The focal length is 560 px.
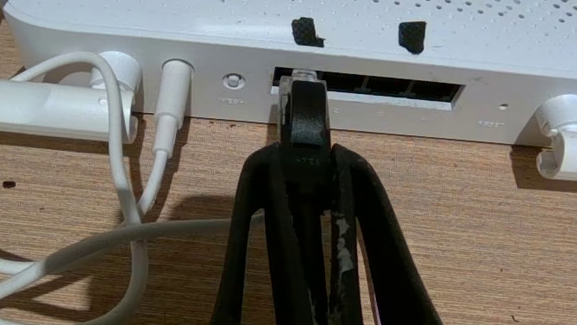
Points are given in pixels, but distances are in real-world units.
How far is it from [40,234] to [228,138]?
0.205ft

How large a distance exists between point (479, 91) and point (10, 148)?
0.140 metres

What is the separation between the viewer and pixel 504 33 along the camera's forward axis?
167mm

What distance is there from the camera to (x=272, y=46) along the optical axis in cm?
15.3

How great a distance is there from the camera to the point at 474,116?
17.7cm

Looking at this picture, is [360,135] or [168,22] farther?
[360,135]

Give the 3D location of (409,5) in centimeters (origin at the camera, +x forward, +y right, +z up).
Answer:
(16.7, 3.5, 4.6)

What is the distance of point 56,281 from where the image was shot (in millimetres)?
142

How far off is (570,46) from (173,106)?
0.116 meters

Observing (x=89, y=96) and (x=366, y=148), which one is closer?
(x=89, y=96)

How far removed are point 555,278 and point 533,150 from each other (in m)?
0.045

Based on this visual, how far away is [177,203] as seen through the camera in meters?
0.161

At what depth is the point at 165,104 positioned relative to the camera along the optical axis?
5.99 inches

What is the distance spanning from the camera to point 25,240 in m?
0.147

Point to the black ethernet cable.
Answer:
(304, 117)

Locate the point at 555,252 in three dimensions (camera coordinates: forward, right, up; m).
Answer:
(0.169, 0.079, -0.027)

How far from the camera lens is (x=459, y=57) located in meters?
0.160
